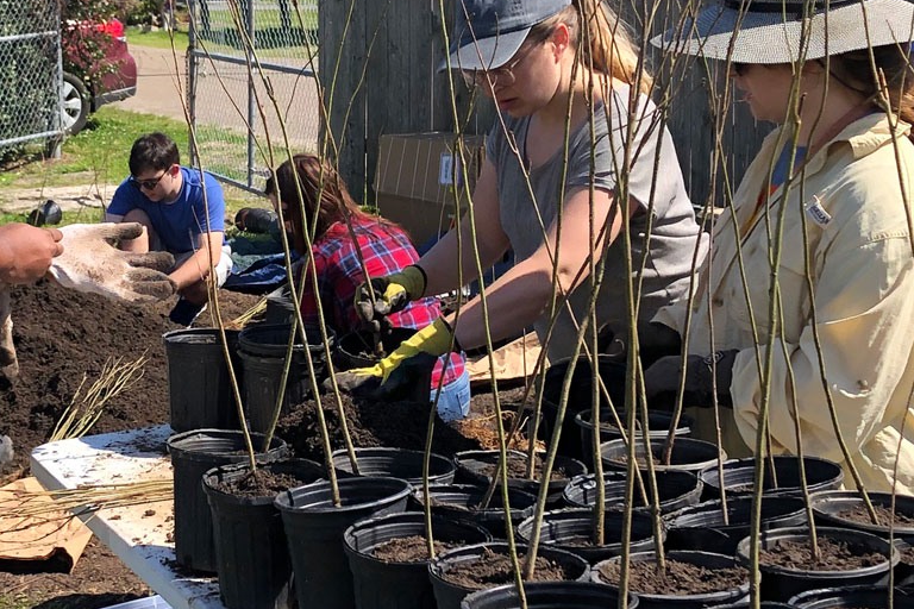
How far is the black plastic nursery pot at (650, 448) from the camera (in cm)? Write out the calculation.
Edges: (597, 449), (720, 452)
Real size: about 23.6 cm
Apparent size = sqrt((720 - 597)^2 + (452 - 449)^2) = 123 px
Focal length: about 1650 px
Distance from the camera = focal length * real size / apparent size = 1650 * 23.6 / 123 = 316.6 cm
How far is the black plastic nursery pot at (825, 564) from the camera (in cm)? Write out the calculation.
Edges: (757, 566), (891, 560)
Real size: about 19.2 cm
Apparent size = sqrt((891 - 757)^2 + (566 - 560)^2) = 134 px
Distance from the camera = focal length * real size / apparent size = 1650 * 19.2 / 134 = 236.4 cm
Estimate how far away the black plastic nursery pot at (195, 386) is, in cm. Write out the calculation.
Edges: (195, 326), (201, 429)
Real size: about 22.2 cm
Apparent size = sqrt((201 - 195)^2 + (429 - 326)^2) = 103 px
Distance from the camera = focal length * real size / apparent size = 1650 * 22.2 / 103 = 355.6 cm
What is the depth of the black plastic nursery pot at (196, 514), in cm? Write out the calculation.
Edges: (214, 428), (214, 573)
Real size: about 26.0 cm
Apparent size = 573 - 428 = 145 px
Distance from the camera = focal length * real size / apparent size = 1650 * 26.0 / 145 = 295.9 cm
